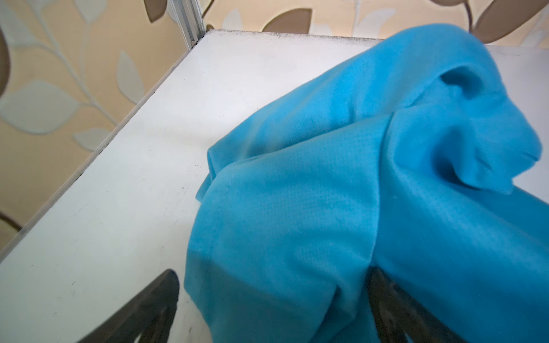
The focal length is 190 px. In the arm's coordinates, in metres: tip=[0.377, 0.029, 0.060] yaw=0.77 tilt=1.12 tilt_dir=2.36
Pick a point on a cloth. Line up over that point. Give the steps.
Cloth: pixel (367, 172)
Going straight down, the gripper lands at: (274, 295)
Error right in the image: about 0.036 m
Error up in the image: about 0.026 m
Image right, in the arm's axes = (cos(yaw), sin(yaw)) = (cos(0.77), sin(0.77)) = (0.718, 0.696)
Image up, in the arm's axes = (-sin(yaw), cos(yaw)) = (-0.696, 0.718)
Move = error right * image right + error up * image up = 0.036 * (0.718, 0.696) + 0.026 * (-0.696, 0.718) = (0.008, 0.044) m
Target = tip + move = (0.377, 0.029) + (0.008, 0.044) = (0.385, 0.073) m
Distance to move = sqrt(0.008^2 + 0.044^2) = 0.045 m
Lined up already (within 0.02 m)? 0.045 >= 0.02, so no
